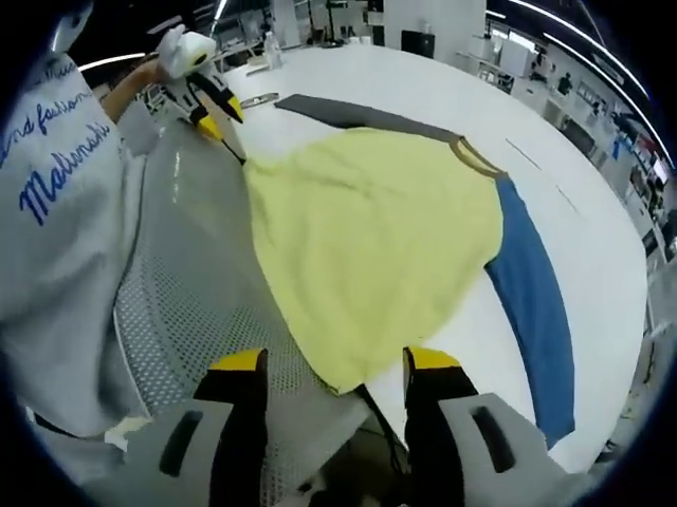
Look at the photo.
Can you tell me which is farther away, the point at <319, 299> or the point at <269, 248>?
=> the point at <269, 248>
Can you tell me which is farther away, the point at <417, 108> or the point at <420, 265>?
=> the point at <417, 108>
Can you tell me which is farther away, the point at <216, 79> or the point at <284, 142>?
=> the point at <284, 142>
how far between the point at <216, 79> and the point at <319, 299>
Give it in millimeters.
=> 361mm
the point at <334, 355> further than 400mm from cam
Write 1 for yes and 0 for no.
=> 0
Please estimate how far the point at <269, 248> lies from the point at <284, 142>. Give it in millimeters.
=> 249mm
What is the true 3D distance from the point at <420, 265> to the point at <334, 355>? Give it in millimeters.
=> 135mm
